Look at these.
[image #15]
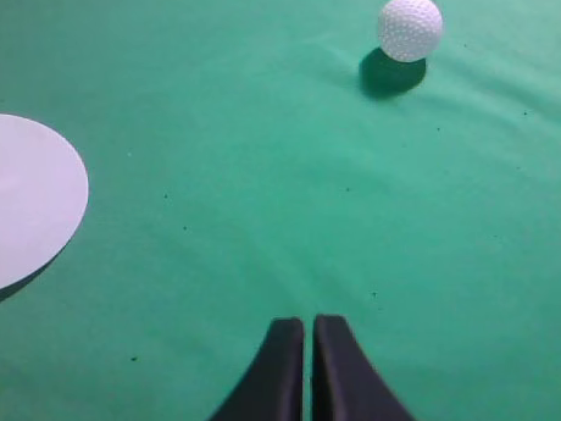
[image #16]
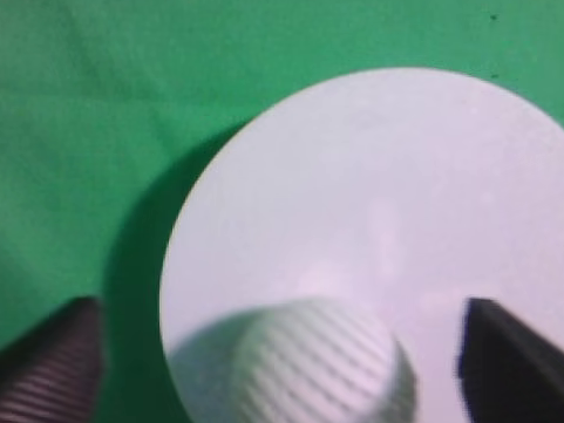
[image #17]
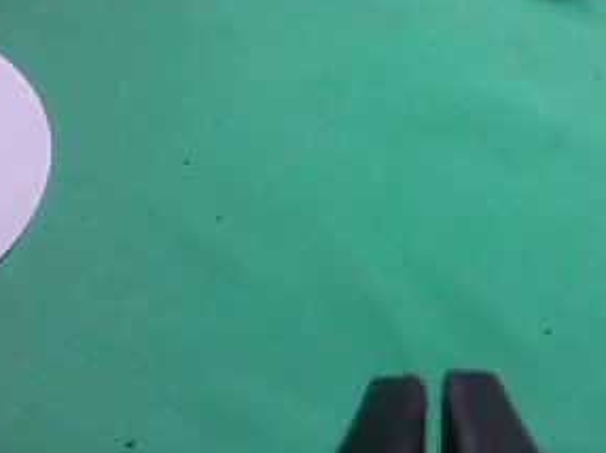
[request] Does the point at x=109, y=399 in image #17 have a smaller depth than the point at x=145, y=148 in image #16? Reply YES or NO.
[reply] NO
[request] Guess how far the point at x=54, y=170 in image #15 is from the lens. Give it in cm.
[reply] Roughly 34.2 cm
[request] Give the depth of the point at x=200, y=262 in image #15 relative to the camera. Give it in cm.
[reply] Roughly 31.1 cm
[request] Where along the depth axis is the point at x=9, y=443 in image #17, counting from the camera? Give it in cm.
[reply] Roughly 29.6 cm
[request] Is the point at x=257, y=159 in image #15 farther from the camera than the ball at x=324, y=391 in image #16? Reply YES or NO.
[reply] YES
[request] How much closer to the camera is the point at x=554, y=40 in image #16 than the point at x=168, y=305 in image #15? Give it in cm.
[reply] 14.4 cm
